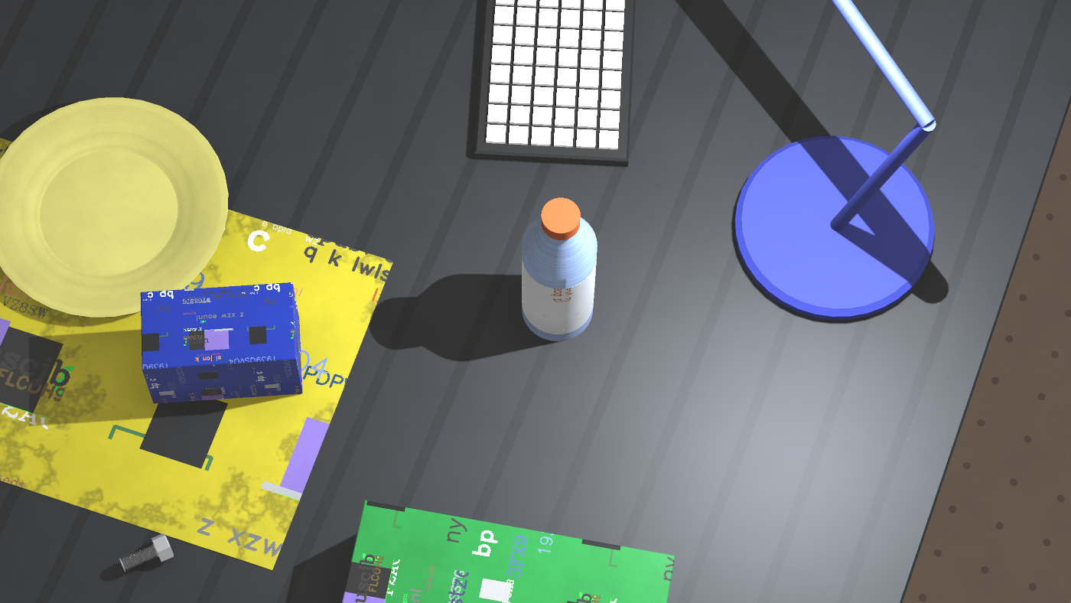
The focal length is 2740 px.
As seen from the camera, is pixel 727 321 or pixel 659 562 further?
pixel 727 321

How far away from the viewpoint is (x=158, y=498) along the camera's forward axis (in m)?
2.192

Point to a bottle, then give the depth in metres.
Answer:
[558,272], 2.127 metres

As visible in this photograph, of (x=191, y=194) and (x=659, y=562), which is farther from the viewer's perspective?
(x=191, y=194)

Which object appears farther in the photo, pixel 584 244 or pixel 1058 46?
pixel 1058 46

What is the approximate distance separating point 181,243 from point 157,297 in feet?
0.338

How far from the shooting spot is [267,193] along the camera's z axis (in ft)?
7.546

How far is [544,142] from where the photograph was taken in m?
2.302

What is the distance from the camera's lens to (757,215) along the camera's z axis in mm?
2276

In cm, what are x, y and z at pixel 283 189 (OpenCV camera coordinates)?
(-21.2, -9.4, 230.2)

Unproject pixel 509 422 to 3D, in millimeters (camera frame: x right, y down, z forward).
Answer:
(-21, 98, 2221)

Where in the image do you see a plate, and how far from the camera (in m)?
(109,206), 2.289 m

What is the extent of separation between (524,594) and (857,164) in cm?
48.3

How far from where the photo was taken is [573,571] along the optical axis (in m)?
2.101

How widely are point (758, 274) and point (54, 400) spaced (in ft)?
1.920

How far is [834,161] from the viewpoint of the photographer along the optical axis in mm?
2296

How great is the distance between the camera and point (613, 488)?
2199 millimetres

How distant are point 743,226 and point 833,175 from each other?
0.090 m

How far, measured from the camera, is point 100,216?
2285 mm
